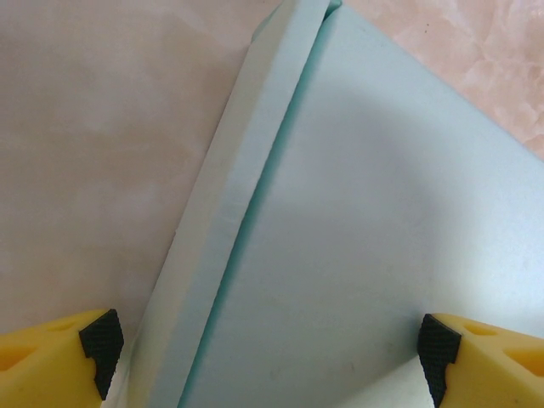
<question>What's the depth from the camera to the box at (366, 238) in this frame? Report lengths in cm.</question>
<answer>Around 8.6 centimetres</answer>
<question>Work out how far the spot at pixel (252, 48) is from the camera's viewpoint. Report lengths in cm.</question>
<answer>Around 9.8 centimetres</answer>
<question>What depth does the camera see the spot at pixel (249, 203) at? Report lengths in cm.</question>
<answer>Around 7.4 centimetres</answer>
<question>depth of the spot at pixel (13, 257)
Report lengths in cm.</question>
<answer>Around 8.6 centimetres</answer>
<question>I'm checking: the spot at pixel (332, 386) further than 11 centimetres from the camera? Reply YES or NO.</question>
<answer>NO</answer>
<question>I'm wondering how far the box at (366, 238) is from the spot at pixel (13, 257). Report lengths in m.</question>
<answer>Around 0.092 metres</answer>
